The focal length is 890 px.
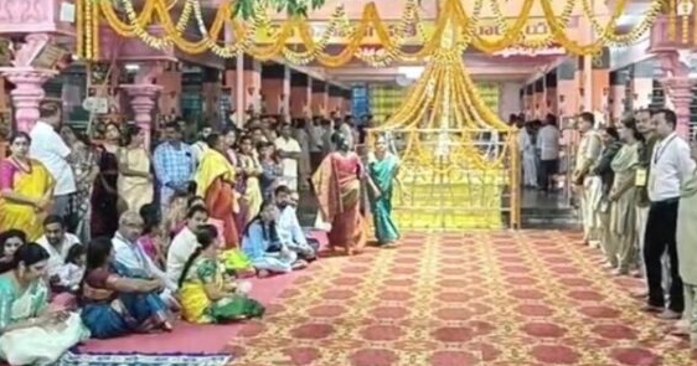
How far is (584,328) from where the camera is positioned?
5.26 m

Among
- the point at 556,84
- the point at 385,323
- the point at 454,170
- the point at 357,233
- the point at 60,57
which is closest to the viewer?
the point at 385,323

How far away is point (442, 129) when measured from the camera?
10.1 meters

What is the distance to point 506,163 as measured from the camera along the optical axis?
1025 centimetres

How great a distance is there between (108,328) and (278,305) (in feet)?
4.17

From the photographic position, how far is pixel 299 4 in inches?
246

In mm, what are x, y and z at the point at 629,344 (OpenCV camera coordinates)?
(1543, 886, 4863)

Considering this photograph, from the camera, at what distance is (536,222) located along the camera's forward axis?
10.6 meters

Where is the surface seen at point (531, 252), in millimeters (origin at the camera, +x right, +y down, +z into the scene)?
(1709, 649, 8289)

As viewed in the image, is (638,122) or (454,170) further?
(454,170)

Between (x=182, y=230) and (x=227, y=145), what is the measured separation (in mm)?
2257

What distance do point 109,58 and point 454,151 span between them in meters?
3.88

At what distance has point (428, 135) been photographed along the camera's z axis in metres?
10.3

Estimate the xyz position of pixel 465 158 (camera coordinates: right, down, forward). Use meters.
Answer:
(1.34, -0.28, 10.14)

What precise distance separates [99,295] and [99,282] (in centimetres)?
8

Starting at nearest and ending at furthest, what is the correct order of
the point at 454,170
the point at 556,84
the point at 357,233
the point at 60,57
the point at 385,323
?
the point at 385,323
the point at 60,57
the point at 357,233
the point at 454,170
the point at 556,84

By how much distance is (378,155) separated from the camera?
9062mm

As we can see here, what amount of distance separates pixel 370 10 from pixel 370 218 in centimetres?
241

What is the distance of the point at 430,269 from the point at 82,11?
341 centimetres

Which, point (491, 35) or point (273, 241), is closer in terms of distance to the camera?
point (273, 241)

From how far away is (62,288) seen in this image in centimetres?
587

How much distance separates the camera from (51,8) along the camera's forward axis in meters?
6.44

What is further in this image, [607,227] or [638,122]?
[607,227]
